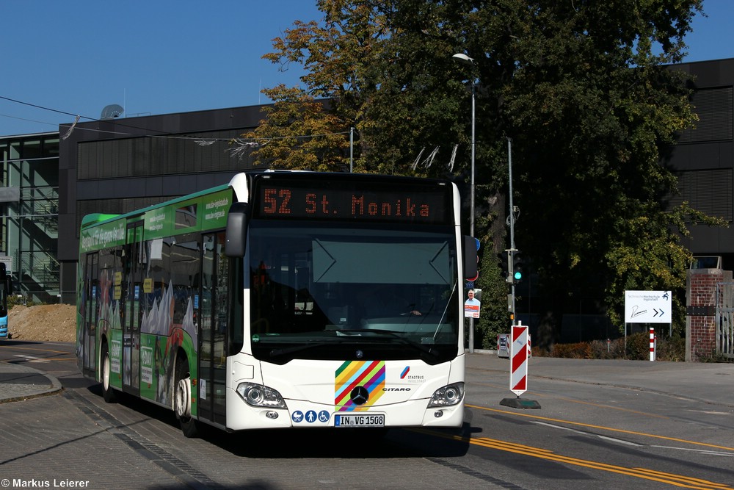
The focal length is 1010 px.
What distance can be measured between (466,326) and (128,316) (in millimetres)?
26497

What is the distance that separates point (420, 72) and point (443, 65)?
0.94 m

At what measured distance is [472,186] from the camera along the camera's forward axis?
37.8m

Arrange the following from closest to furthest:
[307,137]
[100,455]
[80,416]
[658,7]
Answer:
[100,455]
[80,416]
[658,7]
[307,137]

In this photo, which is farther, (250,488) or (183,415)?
(183,415)

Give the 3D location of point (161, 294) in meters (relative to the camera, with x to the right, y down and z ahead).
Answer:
(-2.74, 0.66, 13.45)

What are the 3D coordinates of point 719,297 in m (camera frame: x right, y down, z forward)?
(10.64, 1.59, 30.50)

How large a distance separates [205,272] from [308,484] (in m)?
3.30

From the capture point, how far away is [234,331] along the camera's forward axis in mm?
10172

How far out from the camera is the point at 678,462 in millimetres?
11344

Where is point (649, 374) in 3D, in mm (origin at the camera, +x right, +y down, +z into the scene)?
(7434, 3403, 26625)

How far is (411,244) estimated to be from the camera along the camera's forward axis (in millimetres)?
10586

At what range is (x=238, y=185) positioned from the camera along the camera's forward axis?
10500 millimetres

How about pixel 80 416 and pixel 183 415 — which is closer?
pixel 183 415

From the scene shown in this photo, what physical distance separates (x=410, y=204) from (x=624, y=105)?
2882 cm

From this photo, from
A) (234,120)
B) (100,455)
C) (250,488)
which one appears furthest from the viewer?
(234,120)

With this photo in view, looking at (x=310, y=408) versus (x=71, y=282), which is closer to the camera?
(x=310, y=408)

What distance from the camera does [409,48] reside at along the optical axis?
124ft

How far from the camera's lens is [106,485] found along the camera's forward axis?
341 inches

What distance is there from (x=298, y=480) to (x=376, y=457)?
1.84 meters

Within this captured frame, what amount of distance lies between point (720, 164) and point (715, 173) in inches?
17.9

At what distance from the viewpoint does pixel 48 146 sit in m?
72.2

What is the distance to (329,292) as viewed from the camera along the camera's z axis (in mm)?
10086
